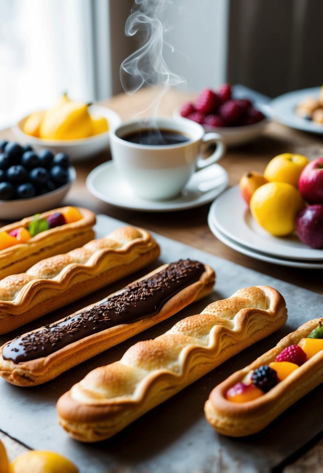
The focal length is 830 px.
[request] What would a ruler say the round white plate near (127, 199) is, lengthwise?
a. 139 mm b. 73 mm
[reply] a. 139 mm
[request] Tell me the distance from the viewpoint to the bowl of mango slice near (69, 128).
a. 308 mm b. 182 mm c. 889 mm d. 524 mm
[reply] c. 889 mm
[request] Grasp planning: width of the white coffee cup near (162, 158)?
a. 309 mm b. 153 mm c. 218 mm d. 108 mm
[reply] d. 108 mm
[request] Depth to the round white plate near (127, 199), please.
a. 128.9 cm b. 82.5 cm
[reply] b. 82.5 cm
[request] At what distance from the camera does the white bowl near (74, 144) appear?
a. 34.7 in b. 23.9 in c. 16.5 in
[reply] a. 34.7 in
